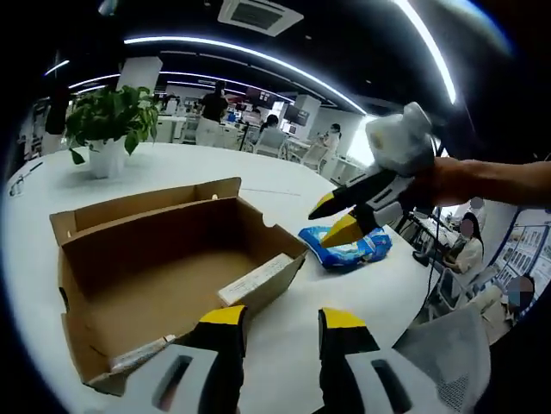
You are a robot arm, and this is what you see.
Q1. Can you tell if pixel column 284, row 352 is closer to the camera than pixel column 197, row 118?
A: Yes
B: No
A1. A

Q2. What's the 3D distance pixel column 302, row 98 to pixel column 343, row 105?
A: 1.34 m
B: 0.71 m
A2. A

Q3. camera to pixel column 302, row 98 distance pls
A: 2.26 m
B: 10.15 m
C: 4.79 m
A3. C

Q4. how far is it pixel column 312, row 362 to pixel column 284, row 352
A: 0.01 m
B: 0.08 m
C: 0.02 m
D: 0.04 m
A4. D

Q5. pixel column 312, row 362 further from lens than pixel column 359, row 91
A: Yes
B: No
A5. B

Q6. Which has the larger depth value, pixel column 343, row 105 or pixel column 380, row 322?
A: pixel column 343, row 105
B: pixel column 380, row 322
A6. A

